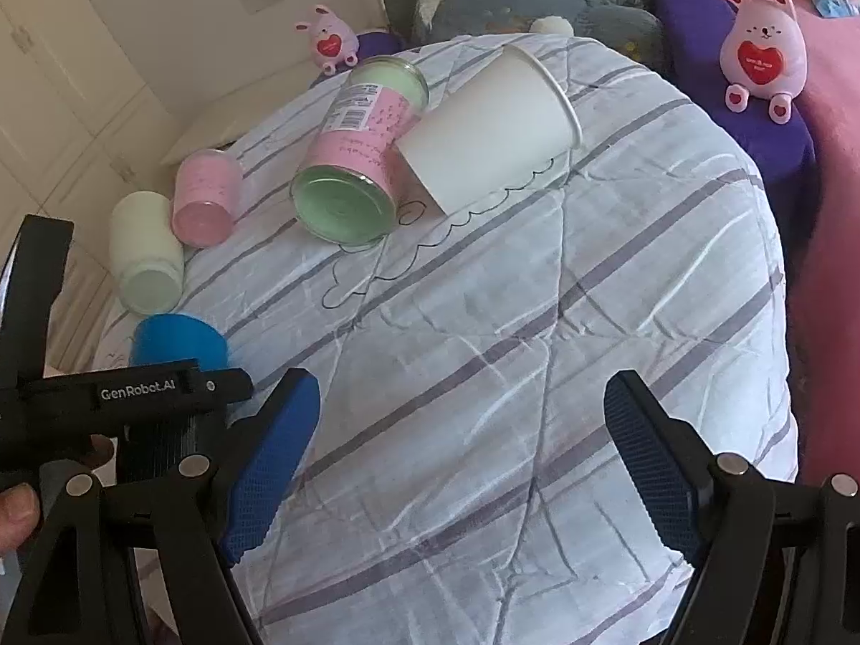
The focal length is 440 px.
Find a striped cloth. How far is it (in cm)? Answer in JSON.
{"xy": [461, 541], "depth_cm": 14.3}
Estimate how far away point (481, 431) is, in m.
0.171
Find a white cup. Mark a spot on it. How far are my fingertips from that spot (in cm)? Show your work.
Where the fingertips would meet: at (464, 383), depth ≈ 12.9 cm
White cup: at (509, 120), depth ≈ 22.3 cm
Ahead = object depth - fingertip depth = 22.3 - 12.9 = 9.4 cm
Right of the fingertips ≈ 2.5 cm
Down from the fingertips ≈ -11.0 cm
Straight-line distance = √(ahead² + right² + down²) = √(9.4² + 2.5² + (-11.0)²) = 14.7 cm
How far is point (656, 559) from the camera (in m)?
0.123
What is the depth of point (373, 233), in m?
0.269
